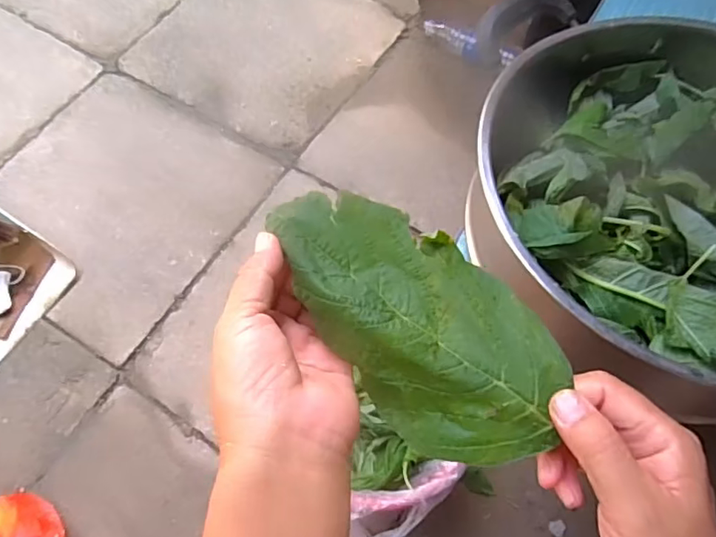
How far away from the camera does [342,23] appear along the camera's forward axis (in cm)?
125.2

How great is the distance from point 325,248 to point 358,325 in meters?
0.048

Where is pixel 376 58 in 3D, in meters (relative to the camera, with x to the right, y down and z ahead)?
(0.042, -0.472, 1.208)

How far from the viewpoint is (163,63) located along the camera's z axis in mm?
1208

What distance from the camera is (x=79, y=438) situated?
863mm

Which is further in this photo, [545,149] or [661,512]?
[545,149]

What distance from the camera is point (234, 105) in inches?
45.25

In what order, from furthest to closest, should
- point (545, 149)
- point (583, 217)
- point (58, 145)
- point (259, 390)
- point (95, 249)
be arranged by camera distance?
point (58, 145), point (95, 249), point (545, 149), point (583, 217), point (259, 390)

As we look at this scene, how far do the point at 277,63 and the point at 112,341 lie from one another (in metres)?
0.688

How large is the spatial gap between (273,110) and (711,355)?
982mm

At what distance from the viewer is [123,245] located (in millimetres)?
994

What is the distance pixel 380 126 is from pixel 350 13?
0.349m

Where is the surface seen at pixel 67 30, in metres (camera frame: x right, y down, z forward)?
(-0.683, -0.559, 1.266)

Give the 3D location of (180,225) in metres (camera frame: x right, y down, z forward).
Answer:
(-0.335, -0.082, 1.015)

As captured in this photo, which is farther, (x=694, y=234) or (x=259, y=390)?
(x=694, y=234)

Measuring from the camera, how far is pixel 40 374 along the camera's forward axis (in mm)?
900

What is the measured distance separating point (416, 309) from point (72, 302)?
2.836 ft

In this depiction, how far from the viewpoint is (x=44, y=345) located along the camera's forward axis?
0.926 meters

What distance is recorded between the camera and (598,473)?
252 mm

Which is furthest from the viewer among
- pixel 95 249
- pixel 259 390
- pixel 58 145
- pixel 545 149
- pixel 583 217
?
pixel 58 145

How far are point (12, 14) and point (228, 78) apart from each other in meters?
0.595

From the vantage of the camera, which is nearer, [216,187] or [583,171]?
[583,171]

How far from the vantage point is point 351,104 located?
45.28 inches
